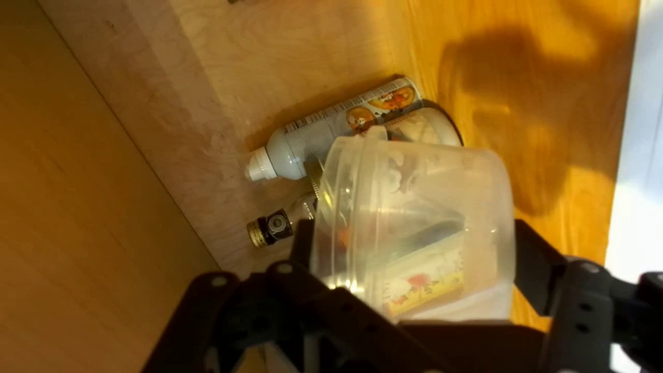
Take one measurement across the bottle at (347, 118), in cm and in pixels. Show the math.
True span ≈ 19.3 cm
Edges: (248, 178), (411, 81)
Span in pixels = √((411 - 248)² + (178 - 81)²) = 190 px
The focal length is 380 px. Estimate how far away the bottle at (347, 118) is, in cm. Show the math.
Depth = focal length · true span / span in pixels = 380 · 19.3 / 190 = 38.6 cm
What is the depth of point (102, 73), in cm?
34.9
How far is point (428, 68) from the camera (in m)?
0.342
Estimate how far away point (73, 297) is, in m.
0.219
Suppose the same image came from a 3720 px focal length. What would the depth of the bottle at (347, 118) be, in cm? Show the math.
Depth = focal length · true span / span in pixels = 3720 · 19.3 / 190 = 377.9 cm
